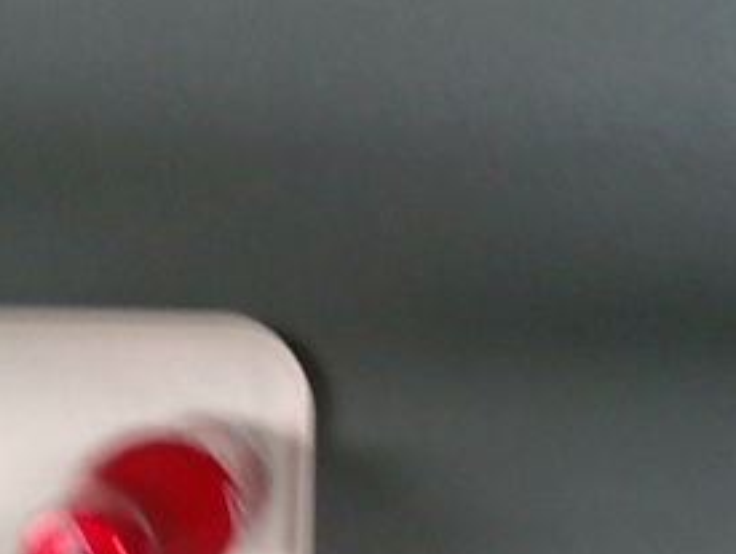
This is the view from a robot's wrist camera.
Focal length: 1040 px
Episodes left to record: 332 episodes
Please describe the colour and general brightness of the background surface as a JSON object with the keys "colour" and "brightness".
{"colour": "grey", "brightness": "dark"}
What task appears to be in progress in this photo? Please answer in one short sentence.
No particular task can be determined from this view.
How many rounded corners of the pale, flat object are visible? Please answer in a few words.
One rounded corner.
whats closer to the camera point [472, 445] or the spot seen at [129, 528]
the spot seen at [129, 528]
Need depth of point [448, 250] from the camera. (Unit: centimetres)
approx. 40.9 centimetres
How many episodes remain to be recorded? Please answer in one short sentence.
There are 332 episodes left to record.
